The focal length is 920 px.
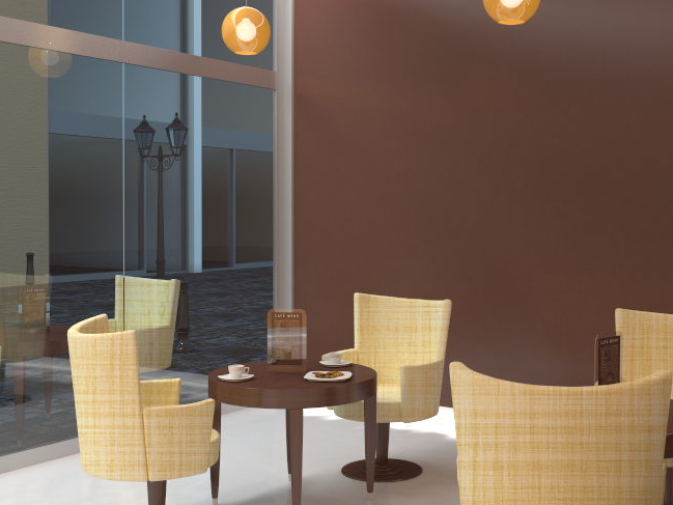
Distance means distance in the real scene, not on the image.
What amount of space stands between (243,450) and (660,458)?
349cm

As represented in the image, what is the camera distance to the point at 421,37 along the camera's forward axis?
6.71 metres

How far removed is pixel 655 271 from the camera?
5614 mm

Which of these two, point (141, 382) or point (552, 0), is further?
point (552, 0)

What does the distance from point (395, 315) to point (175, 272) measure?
174 centimetres

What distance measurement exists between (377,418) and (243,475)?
2.90 feet

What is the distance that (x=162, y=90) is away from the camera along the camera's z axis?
643 cm

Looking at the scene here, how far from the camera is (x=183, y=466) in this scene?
4.13 m

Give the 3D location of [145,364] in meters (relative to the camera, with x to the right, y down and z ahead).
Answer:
(-1.29, 0.76, 6.39)

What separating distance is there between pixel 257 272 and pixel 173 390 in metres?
2.64

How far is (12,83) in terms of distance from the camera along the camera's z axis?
549 cm

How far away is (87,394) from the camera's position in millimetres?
4124

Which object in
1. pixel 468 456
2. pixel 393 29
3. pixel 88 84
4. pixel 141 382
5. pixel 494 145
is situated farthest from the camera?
pixel 393 29

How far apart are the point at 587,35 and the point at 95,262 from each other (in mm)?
3505

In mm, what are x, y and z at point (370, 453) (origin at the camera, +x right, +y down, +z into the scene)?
(182, 1058, 4867)

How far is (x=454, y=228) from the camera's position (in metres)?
6.60

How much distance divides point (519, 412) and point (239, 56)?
4811 mm

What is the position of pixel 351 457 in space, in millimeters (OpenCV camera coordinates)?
(93, 1270, 5735)

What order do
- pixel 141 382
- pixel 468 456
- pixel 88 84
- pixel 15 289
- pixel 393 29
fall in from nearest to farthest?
pixel 468 456 → pixel 141 382 → pixel 15 289 → pixel 88 84 → pixel 393 29

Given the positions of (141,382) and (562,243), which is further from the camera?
(562,243)

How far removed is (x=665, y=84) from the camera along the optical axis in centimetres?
553

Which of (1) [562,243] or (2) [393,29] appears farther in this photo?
(2) [393,29]

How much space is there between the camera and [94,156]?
236 inches
